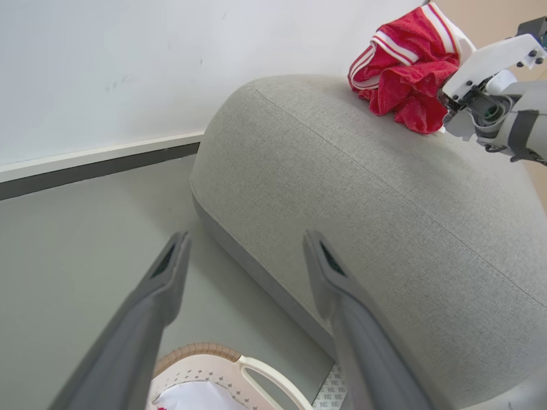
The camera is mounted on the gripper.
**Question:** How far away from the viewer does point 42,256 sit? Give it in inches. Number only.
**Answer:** 16.0

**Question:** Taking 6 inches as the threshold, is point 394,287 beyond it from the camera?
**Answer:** yes

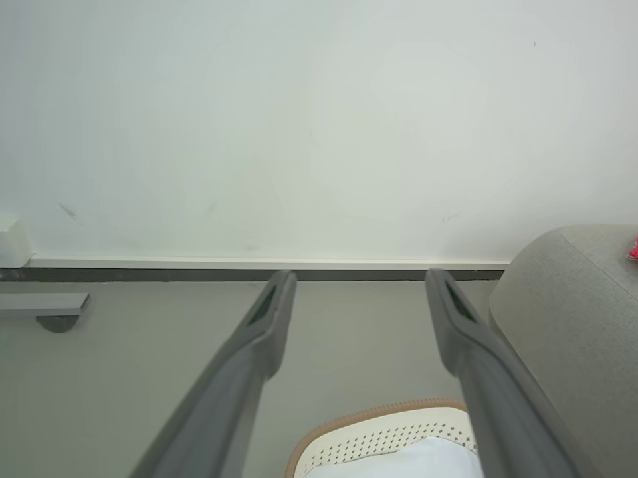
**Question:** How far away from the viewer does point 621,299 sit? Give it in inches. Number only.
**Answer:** 16.4

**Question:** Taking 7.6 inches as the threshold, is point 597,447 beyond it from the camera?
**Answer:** yes

